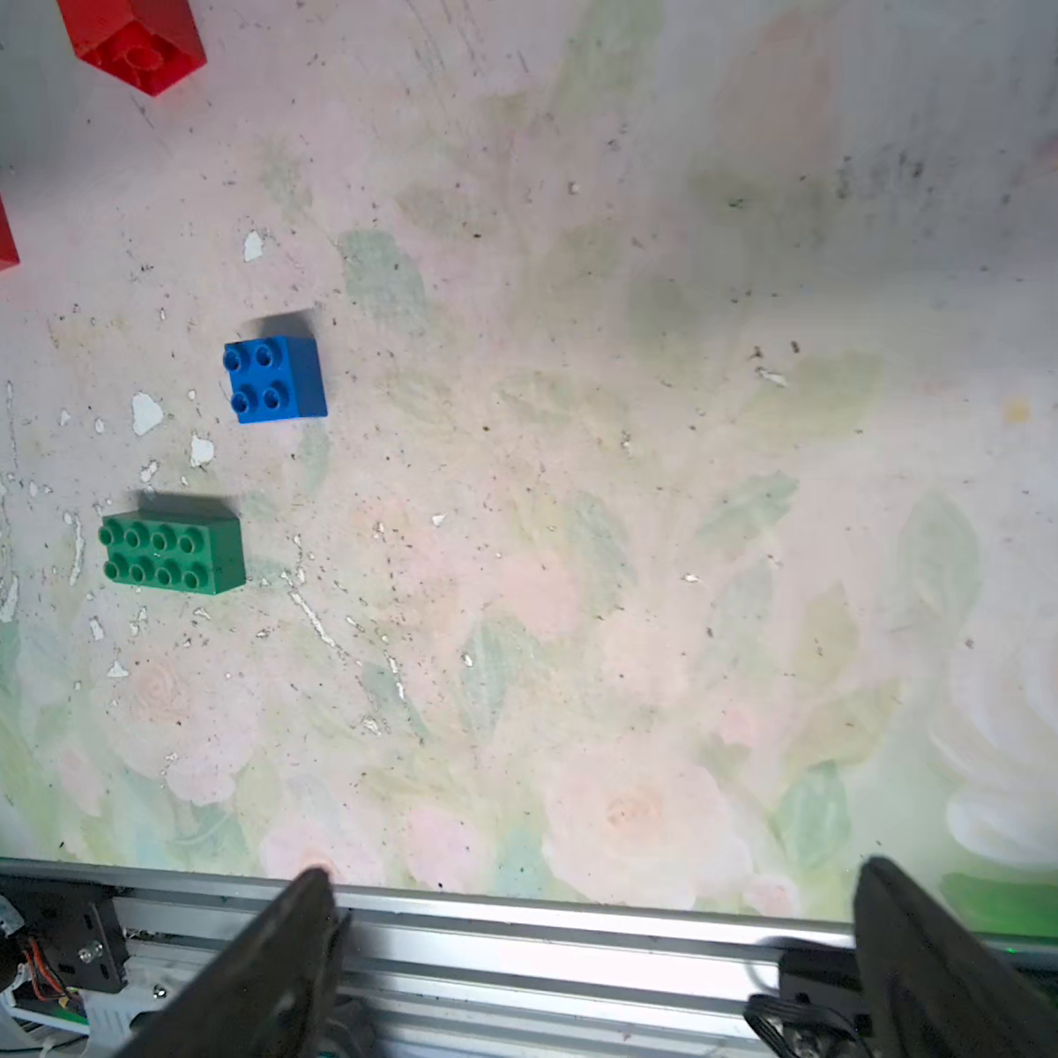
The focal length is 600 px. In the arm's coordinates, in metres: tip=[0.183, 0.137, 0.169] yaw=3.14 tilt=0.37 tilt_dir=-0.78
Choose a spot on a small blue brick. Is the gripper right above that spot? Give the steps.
Small blue brick: at (271, 365)
Spot straight below the gripper: (691, 596)
Offset right in the image ≈ -0.178 m
Offset up in the image ≈ 0.087 m
Image right, in the arm's axes = (cos(yaw), sin(yaw)) = (cos(3.14), sin(3.14)) = (-1.000, 0.002)
Image up, in the arm's axes = (-sin(yaw), cos(yaw)) = (-0.002, -1.000)
Move = offset right * image right + offset up * image up = -0.178 * (-1.000, 0.002) + 0.087 * (-0.002, -1.000) = (0.178, -0.087) m
Goal = tip + move = (0.183, 0.137) + (0.178, -0.087) = (0.361, 0.050) m
Distance to move = sqrt(0.178^2 + (-0.087)^2) = 0.198 m
Lined up (within 0.02 m)? 0.198 >= 0.02, so no
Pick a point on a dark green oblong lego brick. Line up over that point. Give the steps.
Dark green oblong lego brick: at (177, 553)
Spot straight below the gripper: (691, 596)
Offset right in the image ≈ -0.245 m
Offset up in the image ≈ 0.006 m
Image right, in the arm's axes = (cos(yaw), sin(yaw)) = (cos(3.14), sin(3.14)) = (-1.000, 0.002)
Image up, in the arm's axes = (-sin(yaw), cos(yaw)) = (-0.002, -1.000)
Move = offset right * image right + offset up * image up = -0.245 * (-1.000, 0.002) + 0.006 * (-0.002, -1.000) = (0.245, -0.006) m
Goal = tip + move = (0.183, 0.137) + (0.245, -0.006) = (0.428, 0.131) m
Distance to move = sqrt(0.245^2 + (-0.006)^2) = 0.245 m
Lined up to begin with (within 0.02 m)? 0.245 >= 0.02, so no
